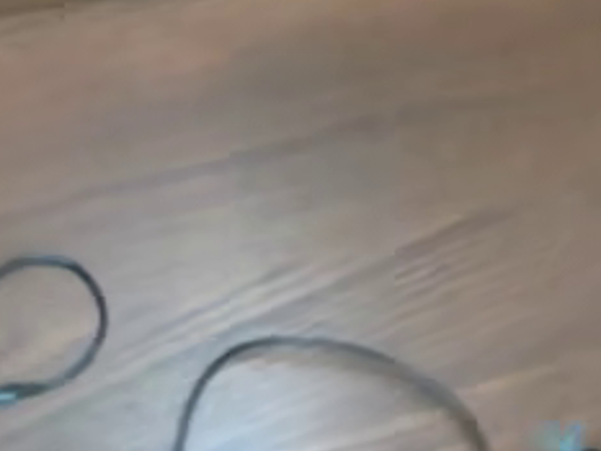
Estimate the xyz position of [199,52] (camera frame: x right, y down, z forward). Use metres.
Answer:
(-0.080, -0.136, 0.652)

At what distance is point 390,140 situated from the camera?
0.653m

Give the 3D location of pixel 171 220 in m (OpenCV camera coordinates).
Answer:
(-0.093, -0.004, 0.594)

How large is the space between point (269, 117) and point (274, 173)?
1.90 inches

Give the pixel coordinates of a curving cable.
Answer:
[181,431]

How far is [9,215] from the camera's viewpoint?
0.572 metres

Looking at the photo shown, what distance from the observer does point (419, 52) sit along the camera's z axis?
0.690 meters

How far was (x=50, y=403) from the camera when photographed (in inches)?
20.88

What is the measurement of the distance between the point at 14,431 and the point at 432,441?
271 mm

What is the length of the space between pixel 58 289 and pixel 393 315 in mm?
232

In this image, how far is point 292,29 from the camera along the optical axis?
2.215ft

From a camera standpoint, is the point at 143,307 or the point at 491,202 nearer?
the point at 143,307

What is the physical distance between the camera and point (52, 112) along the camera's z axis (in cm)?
60.8

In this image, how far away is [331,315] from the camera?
59.0 cm

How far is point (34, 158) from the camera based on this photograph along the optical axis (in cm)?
59.1

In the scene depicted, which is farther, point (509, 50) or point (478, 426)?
point (509, 50)

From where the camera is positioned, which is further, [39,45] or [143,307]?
[39,45]

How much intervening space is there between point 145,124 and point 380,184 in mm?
181
